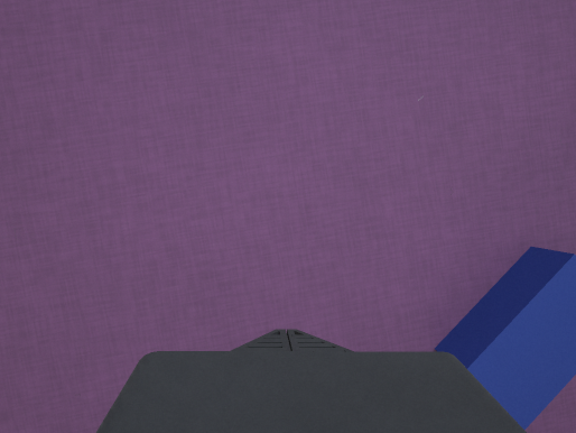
nearer of the spot at 493,175 and the spot at 15,186 = the spot at 15,186
camera depth of the block at 535,330 = 21 centimeters
estimated depth of the spot at 71,298 = 21 centimeters
camera range to the spot at 167,184 = 21 centimeters
distance from the spot at 167,184 to the block at 535,330 = 21 centimeters
line length the spot at 397,300 to the spot at 71,298 = 18 centimeters
measured depth of the spot at 397,300 = 24 centimeters
